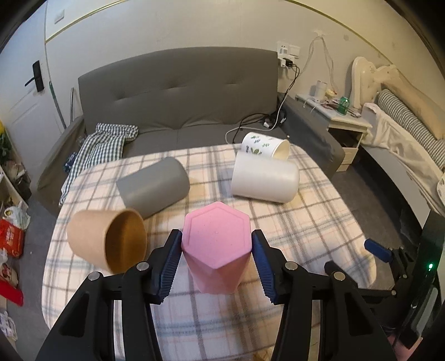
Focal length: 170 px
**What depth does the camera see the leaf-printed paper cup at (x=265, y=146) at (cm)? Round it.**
30 centimetres

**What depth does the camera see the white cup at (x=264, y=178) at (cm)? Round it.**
24 centimetres

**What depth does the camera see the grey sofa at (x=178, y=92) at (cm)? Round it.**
77 centimetres

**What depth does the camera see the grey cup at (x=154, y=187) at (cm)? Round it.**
23 centimetres

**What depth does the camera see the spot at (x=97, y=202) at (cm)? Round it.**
28 centimetres

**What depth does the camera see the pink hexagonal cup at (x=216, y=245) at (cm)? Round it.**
10 centimetres

